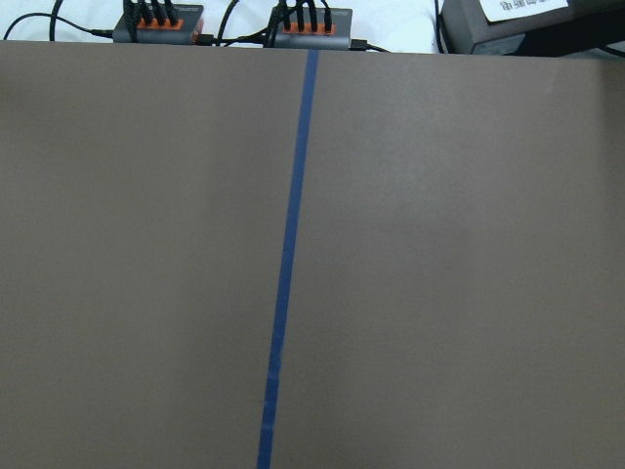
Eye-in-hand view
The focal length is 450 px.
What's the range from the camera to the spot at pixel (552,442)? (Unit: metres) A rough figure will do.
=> 0.33m
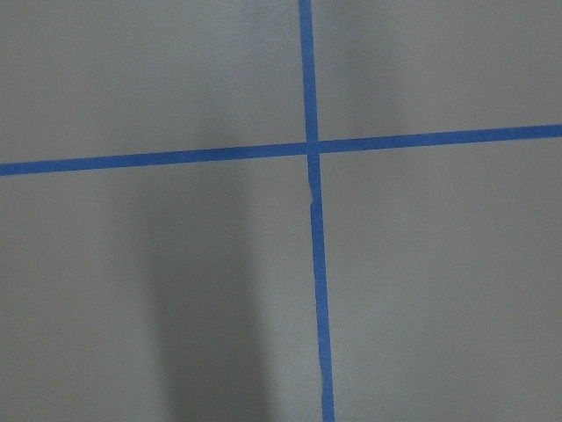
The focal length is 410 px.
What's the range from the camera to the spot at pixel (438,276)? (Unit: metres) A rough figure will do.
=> 0.34m
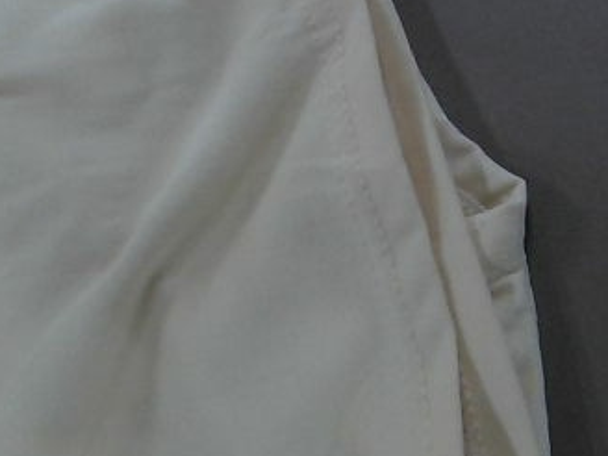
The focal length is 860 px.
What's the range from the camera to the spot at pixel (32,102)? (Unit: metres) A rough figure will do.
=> 0.26m
